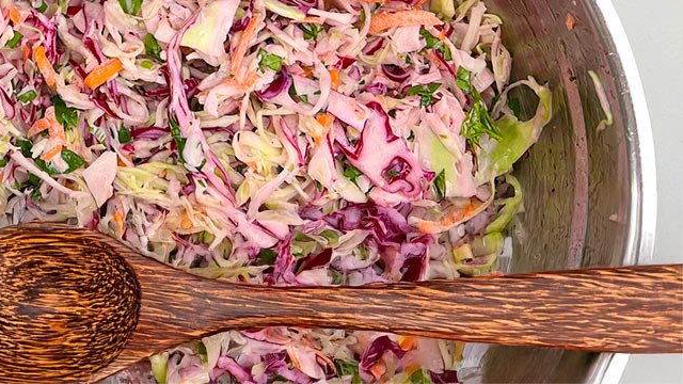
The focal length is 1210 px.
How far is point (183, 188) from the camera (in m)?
0.47
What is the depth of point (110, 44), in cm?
47.2
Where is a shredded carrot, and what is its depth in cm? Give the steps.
Pixel: (401, 19)
Endpoints: (370, 22), (439, 18)
Apparent size = √((439 - 370)² + (22 - 18)²) = 69 px
Real size ≈ 2.7 cm
Depth = focal length · real size / apparent size = 1210 · 2.7 / 69 = 47.3 cm
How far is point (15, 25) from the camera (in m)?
0.47
